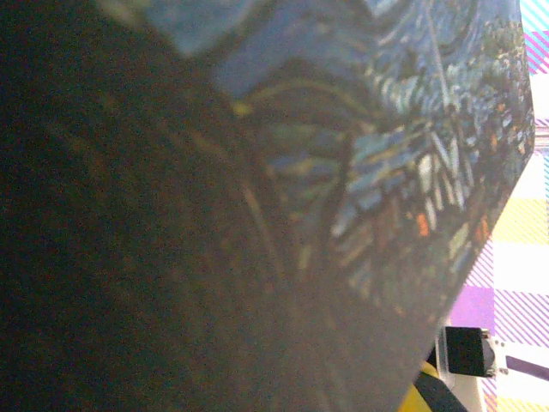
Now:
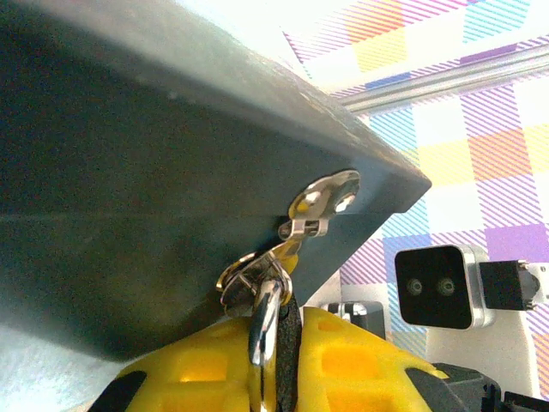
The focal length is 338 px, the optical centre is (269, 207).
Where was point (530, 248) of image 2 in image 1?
[476, 314]
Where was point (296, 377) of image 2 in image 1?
on the gripper
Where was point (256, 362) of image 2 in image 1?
moved
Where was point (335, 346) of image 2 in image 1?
moved
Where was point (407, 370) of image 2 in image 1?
on the gripper
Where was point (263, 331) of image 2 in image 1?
moved
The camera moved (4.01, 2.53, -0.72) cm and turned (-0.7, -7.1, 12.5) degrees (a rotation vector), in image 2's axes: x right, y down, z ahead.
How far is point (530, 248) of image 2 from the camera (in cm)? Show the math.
Match in image 1: (476, 314)
Lens distortion: small
With the camera's turn undone = (476, 314) rotated by (0.7, 7.1, -12.5) degrees = (558, 263)
Disparity in x = 558 - 530 = 28 px
Pixels from centre = 558 - 269 = 289 px
Depth = (focal length * move right - pixels from centre * move ahead) / disparity = (338 * 4.01 - 289 * (-0.72)) / 28 = (1355.38 - (-208.08)) / 28 = 1563.46 / 28 = 55.8 cm
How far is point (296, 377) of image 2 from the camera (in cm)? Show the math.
Match in image 1: it moves with the camera, so can't triangulate
Depth: about 6.2 cm
